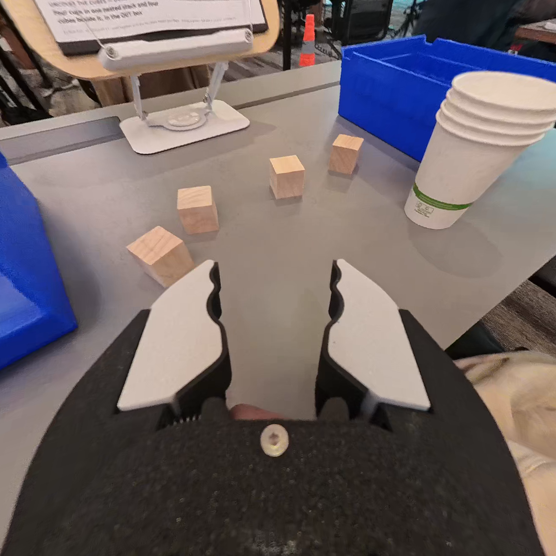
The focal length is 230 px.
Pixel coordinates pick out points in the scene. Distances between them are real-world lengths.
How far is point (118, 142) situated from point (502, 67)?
2.233 ft

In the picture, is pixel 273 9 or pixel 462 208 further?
pixel 273 9

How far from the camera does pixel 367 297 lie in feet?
0.314

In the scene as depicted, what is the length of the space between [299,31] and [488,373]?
5.832m

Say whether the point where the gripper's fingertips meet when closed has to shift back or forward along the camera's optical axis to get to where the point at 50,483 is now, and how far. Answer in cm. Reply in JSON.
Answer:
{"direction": "back", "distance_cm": 9.7}

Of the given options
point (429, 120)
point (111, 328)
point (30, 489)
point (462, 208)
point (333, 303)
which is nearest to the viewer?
point (30, 489)

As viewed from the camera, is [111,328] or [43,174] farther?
[43,174]

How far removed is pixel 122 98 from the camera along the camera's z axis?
1.065 meters

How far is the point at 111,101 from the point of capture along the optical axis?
105.0 cm

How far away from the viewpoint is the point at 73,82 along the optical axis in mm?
2805

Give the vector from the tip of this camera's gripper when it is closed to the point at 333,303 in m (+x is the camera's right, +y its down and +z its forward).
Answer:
(0.026, 0.021, -0.040)

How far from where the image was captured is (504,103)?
17.8 centimetres

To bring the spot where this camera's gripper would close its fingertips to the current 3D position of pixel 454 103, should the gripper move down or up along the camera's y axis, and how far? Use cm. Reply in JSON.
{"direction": "up", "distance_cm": 14.3}

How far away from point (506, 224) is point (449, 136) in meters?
0.162

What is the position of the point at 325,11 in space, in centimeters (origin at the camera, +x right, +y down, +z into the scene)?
(73.7, -415.5, 363.2)

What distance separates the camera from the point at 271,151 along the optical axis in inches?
16.07

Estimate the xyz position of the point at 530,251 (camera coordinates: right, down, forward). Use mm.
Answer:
(290, -30, 268)

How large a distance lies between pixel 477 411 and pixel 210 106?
0.619m

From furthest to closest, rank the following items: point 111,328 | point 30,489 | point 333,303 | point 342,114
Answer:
point 342,114 → point 111,328 → point 333,303 → point 30,489

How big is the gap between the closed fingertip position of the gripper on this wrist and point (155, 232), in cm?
15.9

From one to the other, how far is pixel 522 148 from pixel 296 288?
233 mm

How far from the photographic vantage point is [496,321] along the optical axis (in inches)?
38.87

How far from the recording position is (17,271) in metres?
0.156

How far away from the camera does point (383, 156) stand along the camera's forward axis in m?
0.395

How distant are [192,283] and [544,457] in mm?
276

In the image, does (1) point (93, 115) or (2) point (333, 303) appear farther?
(1) point (93, 115)

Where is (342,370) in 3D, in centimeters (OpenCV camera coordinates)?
(1.9, 2.7, 6.7)
